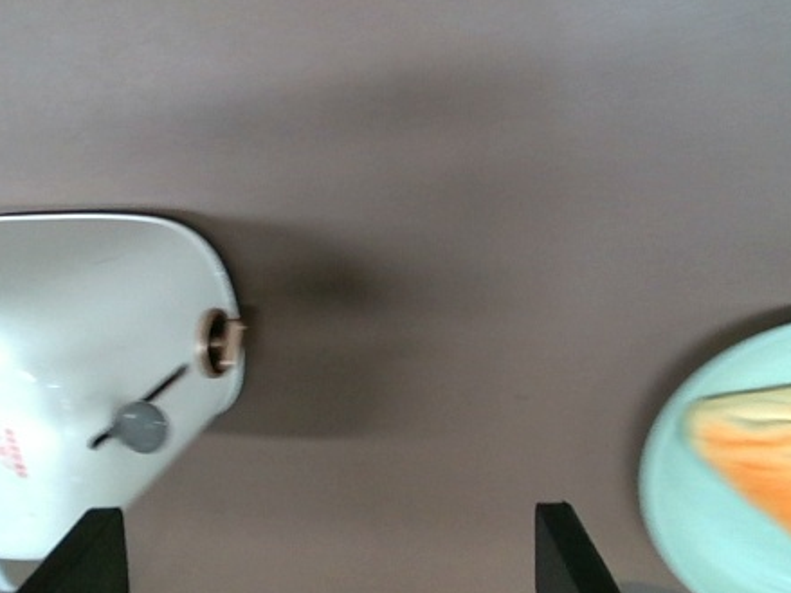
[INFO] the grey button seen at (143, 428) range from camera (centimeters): 30
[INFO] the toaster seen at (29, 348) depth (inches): 11
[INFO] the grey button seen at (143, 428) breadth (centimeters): 2
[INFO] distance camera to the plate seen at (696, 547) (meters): 0.39
